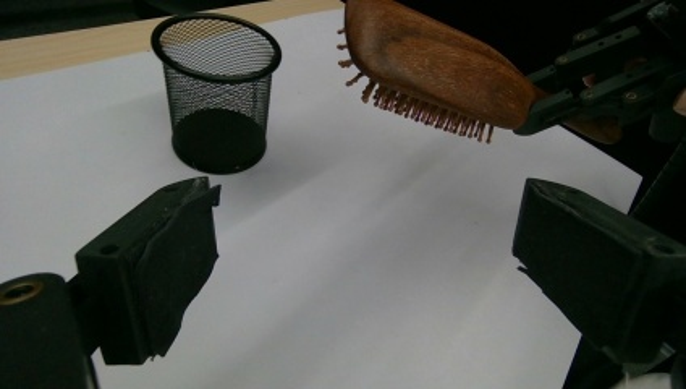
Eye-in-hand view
sensor-to-cup at <215, 89> distance ... 239 mm
farther from lens, the brush at <437, 68> or the spot at pixel <416, 333> ... the spot at pixel <416, 333>
the spot at pixel <329, 232> range from camera ... 293 mm
